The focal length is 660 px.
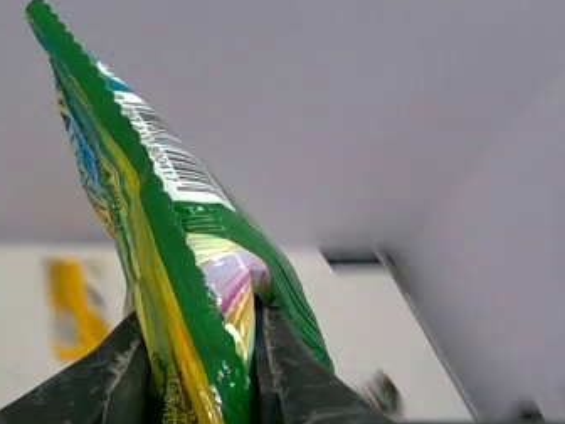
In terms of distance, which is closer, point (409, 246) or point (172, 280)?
point (172, 280)

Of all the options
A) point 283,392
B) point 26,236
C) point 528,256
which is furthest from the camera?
point 528,256

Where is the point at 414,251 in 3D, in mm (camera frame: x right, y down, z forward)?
(213, 65, 1090)

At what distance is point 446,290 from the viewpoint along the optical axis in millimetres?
1033

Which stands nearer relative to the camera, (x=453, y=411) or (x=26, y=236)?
(x=26, y=236)

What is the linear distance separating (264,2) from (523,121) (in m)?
0.46

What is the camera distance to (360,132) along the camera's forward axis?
84.3 cm

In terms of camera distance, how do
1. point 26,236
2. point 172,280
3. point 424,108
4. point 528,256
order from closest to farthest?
point 172,280
point 26,236
point 424,108
point 528,256

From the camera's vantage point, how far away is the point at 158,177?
0.405ft

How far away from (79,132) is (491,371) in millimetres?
920

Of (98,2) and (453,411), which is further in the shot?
(453,411)

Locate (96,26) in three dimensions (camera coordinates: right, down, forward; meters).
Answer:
(-0.168, -0.168, 0.595)

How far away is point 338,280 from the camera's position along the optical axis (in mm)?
986

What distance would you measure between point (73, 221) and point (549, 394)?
2.140 feet

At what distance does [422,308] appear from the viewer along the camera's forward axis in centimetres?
106.5

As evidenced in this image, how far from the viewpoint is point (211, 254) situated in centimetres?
12.0

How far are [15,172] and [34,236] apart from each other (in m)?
0.11

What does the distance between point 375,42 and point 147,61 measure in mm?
254

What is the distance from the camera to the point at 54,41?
0.14 m

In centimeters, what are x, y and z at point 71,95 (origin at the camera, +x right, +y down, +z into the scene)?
(-4.5, -2.5, 13.8)

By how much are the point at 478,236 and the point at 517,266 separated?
77 millimetres

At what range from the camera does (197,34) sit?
2.108 feet

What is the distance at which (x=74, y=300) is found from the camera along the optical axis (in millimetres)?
732
